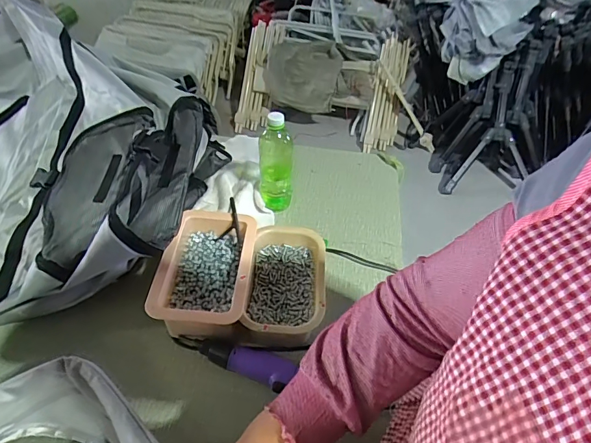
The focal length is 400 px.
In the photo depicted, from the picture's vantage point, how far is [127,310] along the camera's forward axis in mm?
685

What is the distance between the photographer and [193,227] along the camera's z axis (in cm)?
69.8

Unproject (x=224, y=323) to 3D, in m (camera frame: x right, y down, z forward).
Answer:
(-0.099, 0.142, 0.563)

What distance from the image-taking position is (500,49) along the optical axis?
7.007 ft

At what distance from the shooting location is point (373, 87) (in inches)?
97.73

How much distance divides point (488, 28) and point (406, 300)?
223.0 cm

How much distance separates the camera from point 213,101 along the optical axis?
273.4 centimetres

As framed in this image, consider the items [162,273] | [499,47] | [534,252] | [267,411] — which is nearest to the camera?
[534,252]

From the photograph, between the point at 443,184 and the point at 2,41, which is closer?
the point at 2,41

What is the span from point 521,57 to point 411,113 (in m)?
0.73

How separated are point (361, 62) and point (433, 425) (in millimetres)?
2658

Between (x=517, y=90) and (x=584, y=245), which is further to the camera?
(x=517, y=90)

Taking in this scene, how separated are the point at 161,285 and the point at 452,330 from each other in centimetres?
42.5

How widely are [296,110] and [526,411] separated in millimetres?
2478

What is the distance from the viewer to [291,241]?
717 millimetres

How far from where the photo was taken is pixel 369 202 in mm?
887

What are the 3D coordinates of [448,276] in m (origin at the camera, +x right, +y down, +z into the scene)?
(0.121, 0.043, 0.318)

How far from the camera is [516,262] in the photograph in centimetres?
22.3

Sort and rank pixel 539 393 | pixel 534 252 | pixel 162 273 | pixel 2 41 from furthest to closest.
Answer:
pixel 2 41 > pixel 162 273 > pixel 534 252 > pixel 539 393

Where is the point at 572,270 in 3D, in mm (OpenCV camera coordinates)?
(138, 24, 201)

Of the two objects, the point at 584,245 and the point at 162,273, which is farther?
the point at 162,273

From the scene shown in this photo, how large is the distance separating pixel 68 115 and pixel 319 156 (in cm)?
53.8

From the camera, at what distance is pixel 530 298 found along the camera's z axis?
211 millimetres
